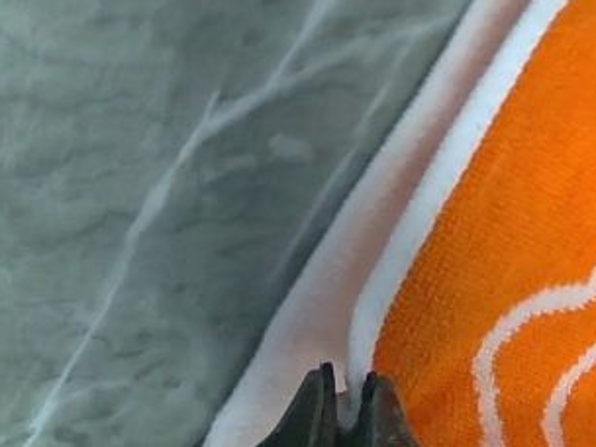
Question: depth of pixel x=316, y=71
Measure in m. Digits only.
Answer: 0.149

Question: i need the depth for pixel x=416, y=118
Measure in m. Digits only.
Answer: 0.157

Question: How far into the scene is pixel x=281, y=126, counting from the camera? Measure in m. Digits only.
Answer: 0.152

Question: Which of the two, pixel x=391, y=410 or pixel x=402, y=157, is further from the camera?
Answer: pixel x=402, y=157

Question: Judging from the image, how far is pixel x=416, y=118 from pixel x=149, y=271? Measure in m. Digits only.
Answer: 0.062

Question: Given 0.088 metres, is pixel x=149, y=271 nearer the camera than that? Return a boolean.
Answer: False

